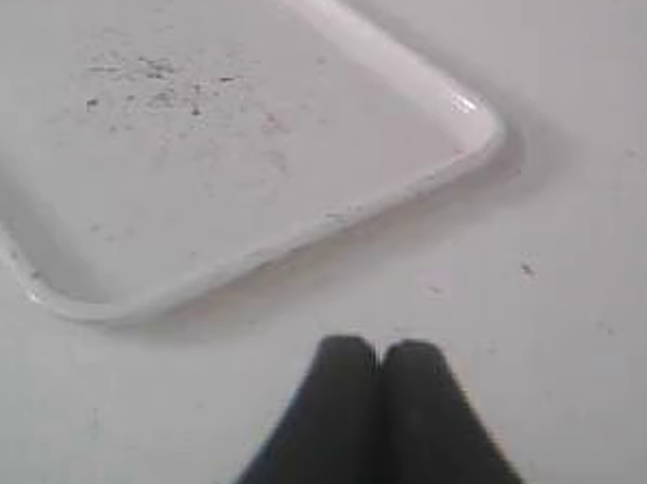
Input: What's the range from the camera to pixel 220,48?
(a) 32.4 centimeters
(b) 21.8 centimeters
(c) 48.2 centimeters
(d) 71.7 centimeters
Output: (c)
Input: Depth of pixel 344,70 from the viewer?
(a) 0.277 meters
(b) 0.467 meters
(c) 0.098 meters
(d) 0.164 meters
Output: (b)
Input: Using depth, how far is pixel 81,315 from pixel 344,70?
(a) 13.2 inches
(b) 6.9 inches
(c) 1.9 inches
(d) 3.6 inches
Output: (b)
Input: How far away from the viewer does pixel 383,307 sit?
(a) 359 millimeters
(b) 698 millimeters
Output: (a)
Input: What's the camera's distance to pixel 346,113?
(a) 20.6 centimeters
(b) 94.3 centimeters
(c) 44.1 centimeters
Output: (c)
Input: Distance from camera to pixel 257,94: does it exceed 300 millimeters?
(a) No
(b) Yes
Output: (b)
